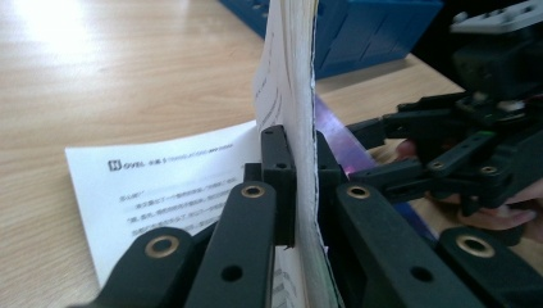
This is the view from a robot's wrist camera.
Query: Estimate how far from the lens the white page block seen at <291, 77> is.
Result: 0.089 m
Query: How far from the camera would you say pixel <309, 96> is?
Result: 0.077 m
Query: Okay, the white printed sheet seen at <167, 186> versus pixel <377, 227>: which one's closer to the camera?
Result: pixel <377, 227>
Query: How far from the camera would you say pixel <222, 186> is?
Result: 0.179 m
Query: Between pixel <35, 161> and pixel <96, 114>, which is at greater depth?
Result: pixel <96, 114>
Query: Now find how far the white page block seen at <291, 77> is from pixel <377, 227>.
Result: 0.052 m
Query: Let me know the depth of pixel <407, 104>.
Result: 0.236 m
